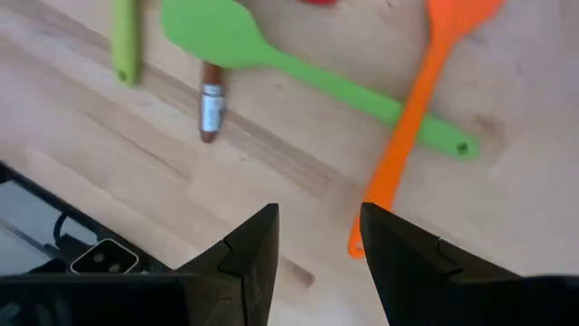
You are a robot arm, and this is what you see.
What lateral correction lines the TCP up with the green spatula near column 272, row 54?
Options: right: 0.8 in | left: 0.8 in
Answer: left: 0.8 in
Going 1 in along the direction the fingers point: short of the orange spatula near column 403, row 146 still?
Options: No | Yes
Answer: Yes
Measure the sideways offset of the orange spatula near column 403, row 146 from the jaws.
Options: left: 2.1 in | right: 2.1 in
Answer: right: 2.1 in
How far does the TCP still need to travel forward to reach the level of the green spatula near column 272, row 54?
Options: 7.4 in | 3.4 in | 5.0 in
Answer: 3.4 in
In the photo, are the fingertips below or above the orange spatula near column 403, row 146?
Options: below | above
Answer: below
